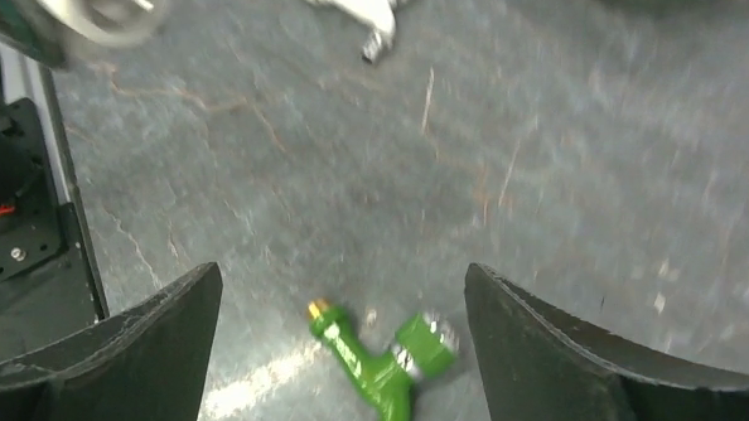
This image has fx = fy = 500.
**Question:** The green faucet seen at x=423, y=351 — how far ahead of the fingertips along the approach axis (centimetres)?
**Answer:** 4.7 cm

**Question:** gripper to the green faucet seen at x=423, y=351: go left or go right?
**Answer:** right

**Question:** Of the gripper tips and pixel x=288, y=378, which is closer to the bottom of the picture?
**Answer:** pixel x=288, y=378

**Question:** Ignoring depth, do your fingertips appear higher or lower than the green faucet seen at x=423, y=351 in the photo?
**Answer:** higher

